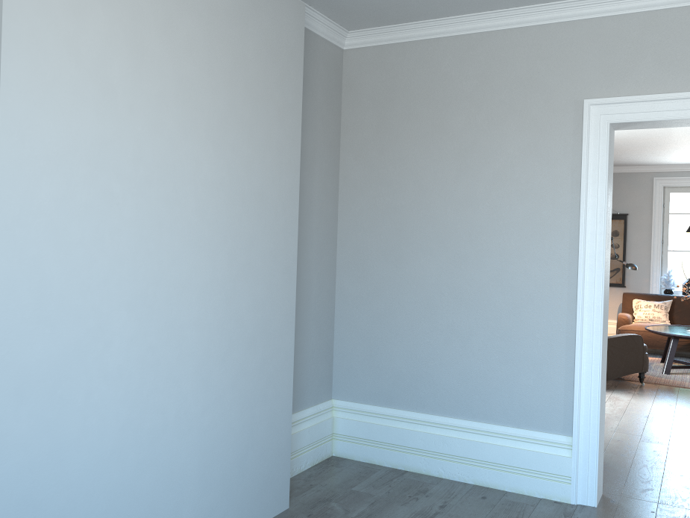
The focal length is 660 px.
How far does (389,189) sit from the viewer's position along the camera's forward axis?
13.7ft

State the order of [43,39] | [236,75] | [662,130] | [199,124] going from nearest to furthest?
[43,39]
[199,124]
[236,75]
[662,130]

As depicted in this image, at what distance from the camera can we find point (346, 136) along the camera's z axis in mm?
4318

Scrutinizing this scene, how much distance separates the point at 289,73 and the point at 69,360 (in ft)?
5.82

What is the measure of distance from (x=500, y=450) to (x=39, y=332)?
2655 millimetres

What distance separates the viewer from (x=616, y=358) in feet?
22.1

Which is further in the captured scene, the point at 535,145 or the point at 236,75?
the point at 535,145

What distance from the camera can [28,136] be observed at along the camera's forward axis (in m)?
2.04

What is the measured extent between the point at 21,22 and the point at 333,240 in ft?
8.36

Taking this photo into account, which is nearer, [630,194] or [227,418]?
[227,418]

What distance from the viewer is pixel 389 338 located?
4.17 m

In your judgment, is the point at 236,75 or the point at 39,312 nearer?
the point at 39,312

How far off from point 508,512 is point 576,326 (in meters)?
1.05

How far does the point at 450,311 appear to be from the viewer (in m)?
3.98

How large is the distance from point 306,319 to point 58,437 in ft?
6.57

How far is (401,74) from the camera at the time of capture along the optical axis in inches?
163

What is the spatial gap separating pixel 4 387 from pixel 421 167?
2719mm

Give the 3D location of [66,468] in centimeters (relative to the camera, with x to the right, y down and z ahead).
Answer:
(-93, 70, 222)

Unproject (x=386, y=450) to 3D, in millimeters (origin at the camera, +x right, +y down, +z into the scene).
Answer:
(256, 1191, 4136)

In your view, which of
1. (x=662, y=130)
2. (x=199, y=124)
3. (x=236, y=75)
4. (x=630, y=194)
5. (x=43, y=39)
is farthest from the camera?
(x=630, y=194)

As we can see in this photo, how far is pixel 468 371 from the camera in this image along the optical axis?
12.9 ft

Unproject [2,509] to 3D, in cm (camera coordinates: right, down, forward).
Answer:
(-104, 76, 202)

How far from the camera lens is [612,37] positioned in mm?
3539
